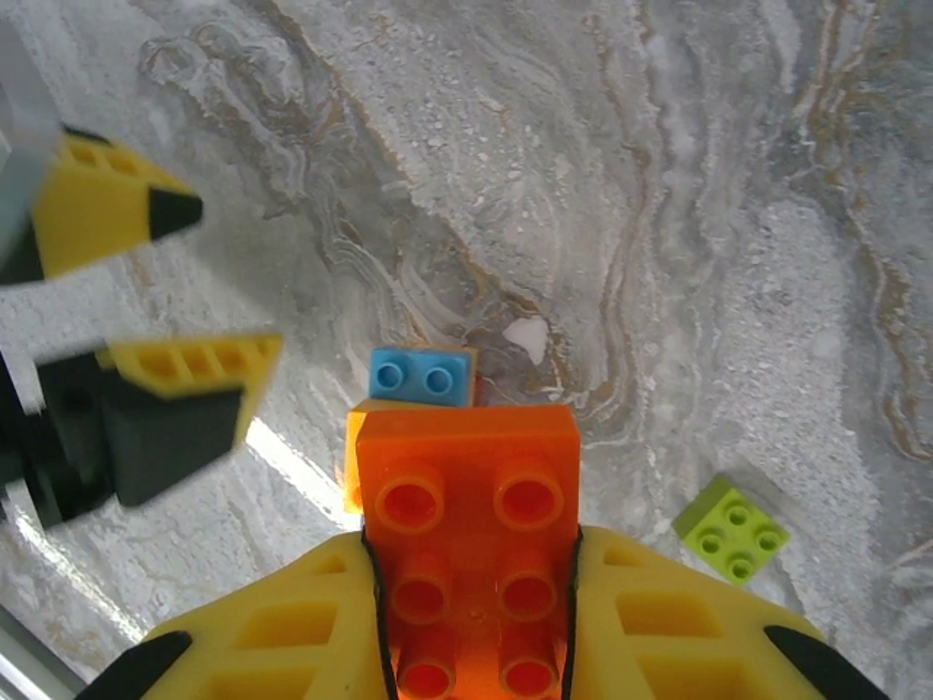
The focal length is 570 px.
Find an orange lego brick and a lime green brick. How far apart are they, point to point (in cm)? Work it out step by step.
Orange lego brick: pixel (471, 489), depth ≈ 8.4 cm
Lime green brick: pixel (734, 535), depth ≈ 23.5 cm
Offset in the image plane ≈ 12.3 cm
Depth offset = 23.5 - 8.4 = 15.1 cm
Distance = sqrt(offset in the image plane^2 + depth offset^2) = sqrt(12.3^2 + 15.1^2) = 19.5 cm
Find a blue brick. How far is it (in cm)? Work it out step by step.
Location: (435, 378)
Opposite edges: (371, 373), (472, 380)
Size in the image = sqrt((472 - 371)^2 + (380 - 373)^2) = 101 px
Real size ≈ 3.3 cm
Depth = focal length * real size / size in the image = 570 * 3.3 / 101 = 18.6 cm
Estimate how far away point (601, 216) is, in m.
0.249
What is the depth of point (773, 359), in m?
0.246
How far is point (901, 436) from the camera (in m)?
0.242
